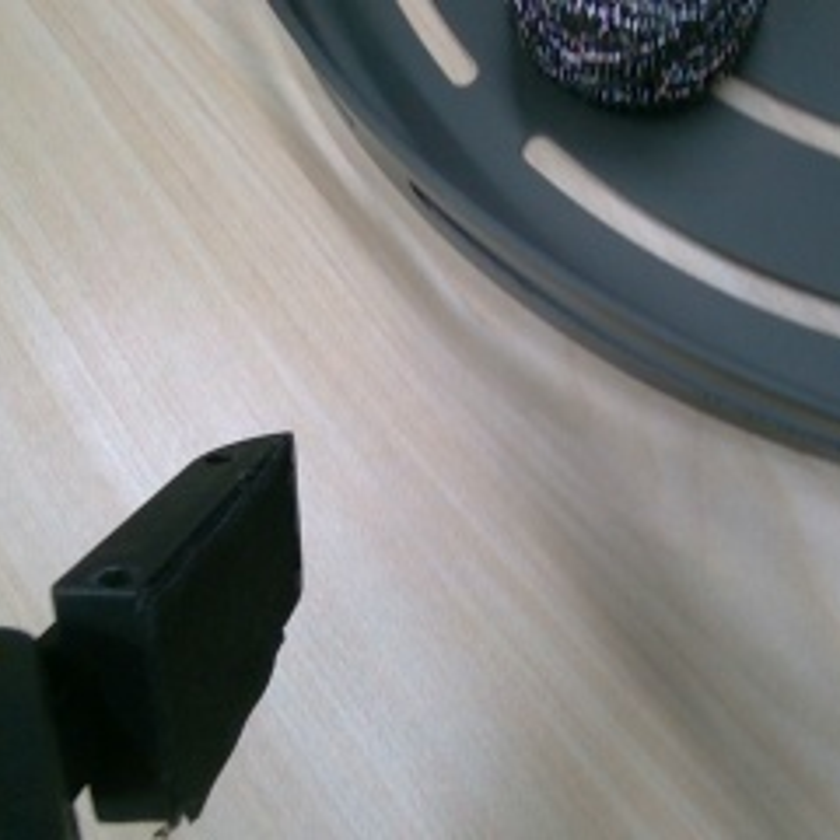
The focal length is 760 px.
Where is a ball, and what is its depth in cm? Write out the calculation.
Location: (638, 43)
Endpoints: (530, 54), (740, 54)
Apparent span = 740 - 530 = 210 px
Physical span: about 4.6 cm
Depth = focal length * physical span / apparent span = 760 * 4.6 / 210 = 16.6 cm
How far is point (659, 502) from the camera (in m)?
0.167
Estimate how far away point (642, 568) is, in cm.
16.6
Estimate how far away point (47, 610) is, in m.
0.178
